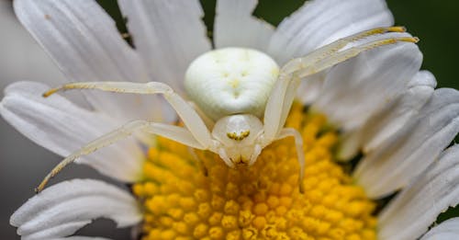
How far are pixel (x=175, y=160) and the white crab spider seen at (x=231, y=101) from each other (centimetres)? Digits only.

0.7

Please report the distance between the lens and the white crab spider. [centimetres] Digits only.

8.5

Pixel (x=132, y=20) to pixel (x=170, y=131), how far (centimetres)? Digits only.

0.9

